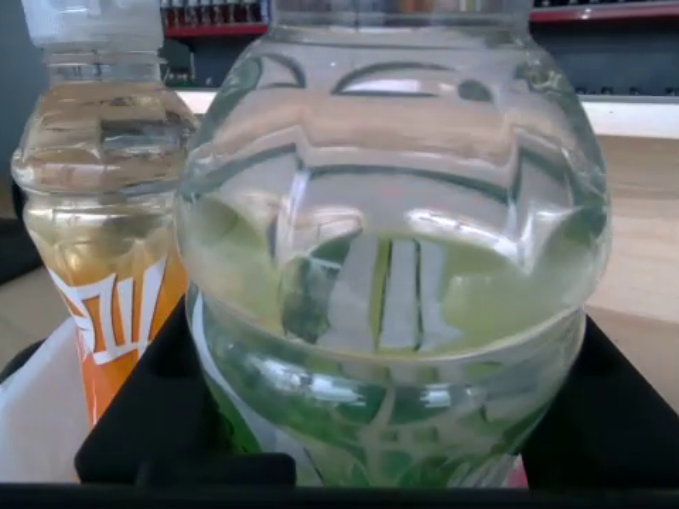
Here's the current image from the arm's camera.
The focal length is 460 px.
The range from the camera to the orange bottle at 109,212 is 14.5 centimeters.
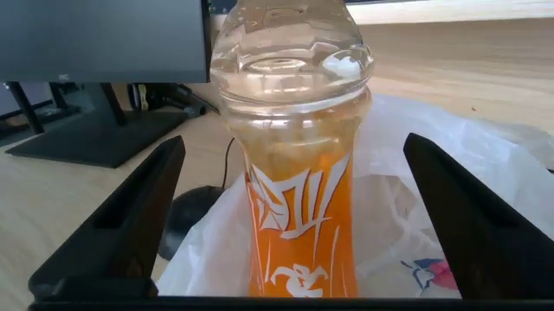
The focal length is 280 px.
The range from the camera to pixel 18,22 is 44.2 centimeters.
